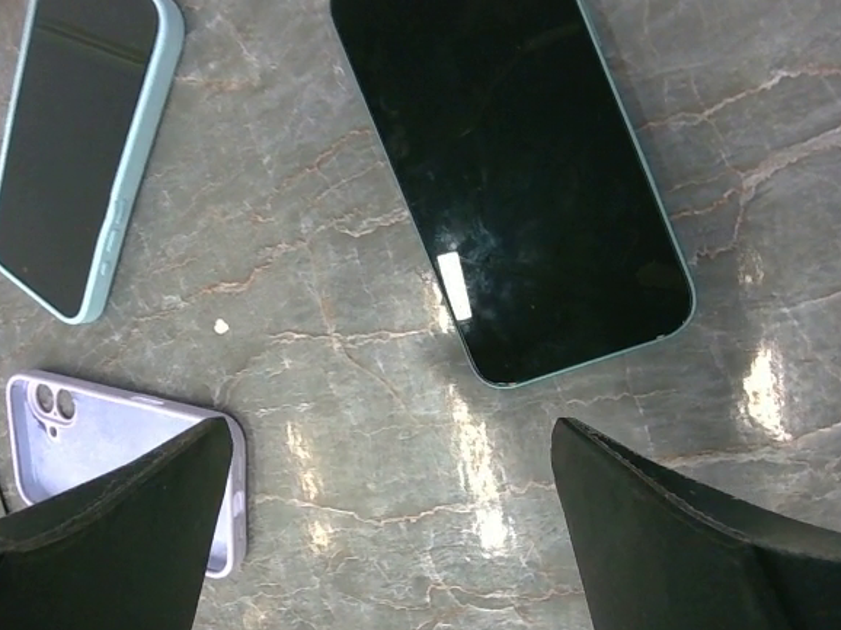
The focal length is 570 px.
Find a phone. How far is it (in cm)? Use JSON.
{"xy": [505, 130], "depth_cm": 17.0}
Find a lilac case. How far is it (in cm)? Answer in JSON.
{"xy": [66, 447], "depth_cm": 29.8}
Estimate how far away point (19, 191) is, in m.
0.264
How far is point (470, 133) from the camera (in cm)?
17.4
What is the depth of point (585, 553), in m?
0.123
